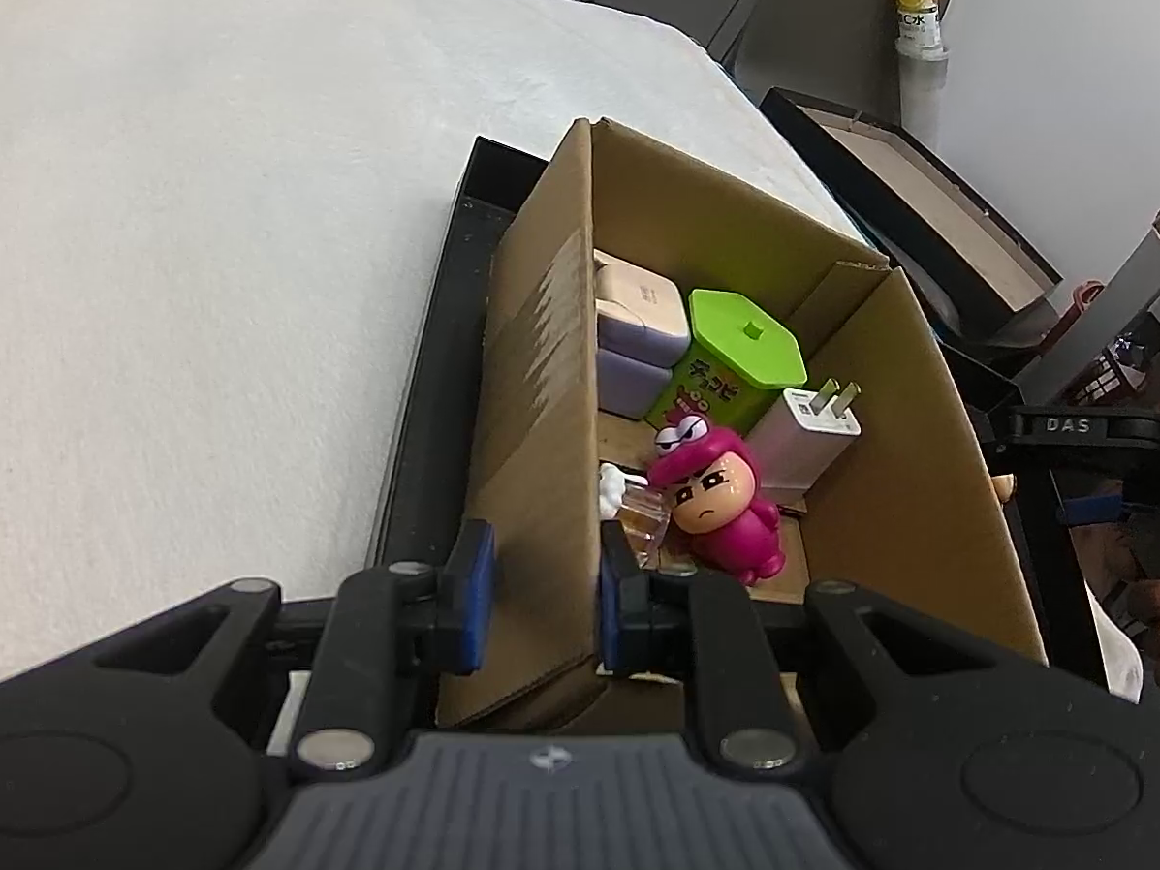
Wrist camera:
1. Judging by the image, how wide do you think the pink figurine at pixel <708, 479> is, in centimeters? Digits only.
3.2
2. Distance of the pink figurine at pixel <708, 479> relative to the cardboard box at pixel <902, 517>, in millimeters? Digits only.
77
